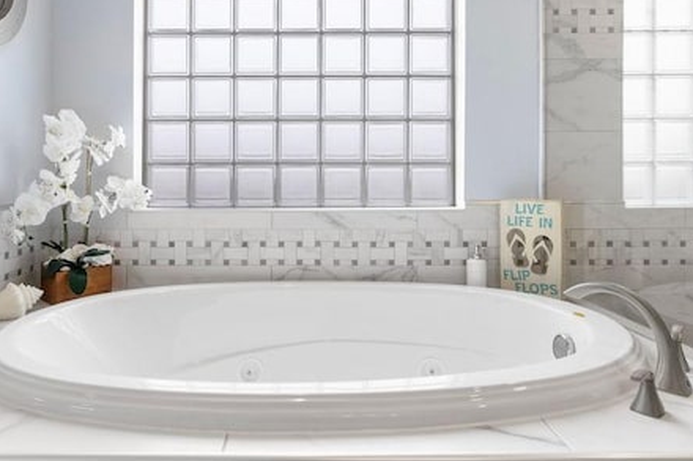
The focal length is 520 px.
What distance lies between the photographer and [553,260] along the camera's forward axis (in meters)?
1.91

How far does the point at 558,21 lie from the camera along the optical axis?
184 centimetres

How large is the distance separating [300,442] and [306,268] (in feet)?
4.10

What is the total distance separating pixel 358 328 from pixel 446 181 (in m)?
0.84

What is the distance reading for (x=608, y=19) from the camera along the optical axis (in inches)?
65.0

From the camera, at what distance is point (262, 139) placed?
2.28 metres

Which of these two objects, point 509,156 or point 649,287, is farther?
point 509,156

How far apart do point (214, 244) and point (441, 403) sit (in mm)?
1346

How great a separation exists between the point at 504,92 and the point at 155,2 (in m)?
1.54

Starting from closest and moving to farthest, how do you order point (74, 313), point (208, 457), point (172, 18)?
point (208, 457) → point (74, 313) → point (172, 18)

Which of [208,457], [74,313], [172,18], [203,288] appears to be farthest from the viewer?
[172,18]

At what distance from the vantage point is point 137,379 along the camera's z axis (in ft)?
2.94

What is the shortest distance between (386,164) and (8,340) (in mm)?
1628

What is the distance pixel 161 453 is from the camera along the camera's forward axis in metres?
0.76

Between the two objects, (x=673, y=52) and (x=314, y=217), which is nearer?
(x=673, y=52)

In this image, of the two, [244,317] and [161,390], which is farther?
[244,317]

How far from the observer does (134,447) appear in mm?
780

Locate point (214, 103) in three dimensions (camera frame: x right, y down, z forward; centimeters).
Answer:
(-59, -57, 225)

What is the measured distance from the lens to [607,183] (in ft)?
5.73

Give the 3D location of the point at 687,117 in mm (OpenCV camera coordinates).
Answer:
(929, -313, 1507)

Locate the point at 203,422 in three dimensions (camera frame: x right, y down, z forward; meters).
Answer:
(-0.23, 0.31, 0.83)

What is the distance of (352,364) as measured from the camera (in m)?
1.86

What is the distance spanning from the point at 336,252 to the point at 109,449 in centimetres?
134
